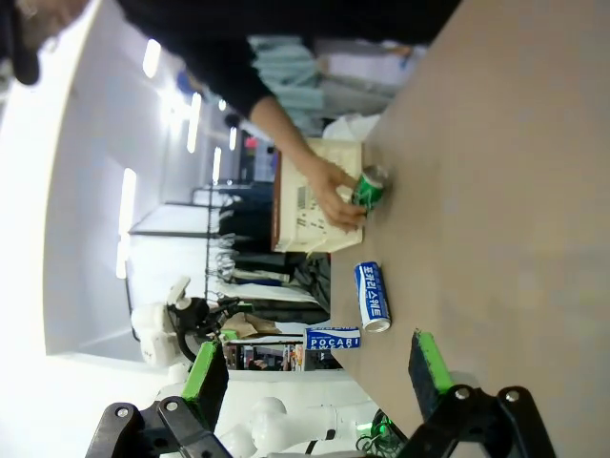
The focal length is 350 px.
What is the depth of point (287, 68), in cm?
168.6
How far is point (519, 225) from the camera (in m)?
0.286
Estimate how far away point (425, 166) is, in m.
0.500
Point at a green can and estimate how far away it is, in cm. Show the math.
Pixel: (374, 180)
Edges: (362, 205), (379, 167)
Apparent size = sqrt((379 - 362)**2 + (205 - 167)**2) = 42 px
Physical size ~ 8.2 cm
Depth = focal length * physical size / apparent size = 350 * 8.2 / 42 = 68.3 cm
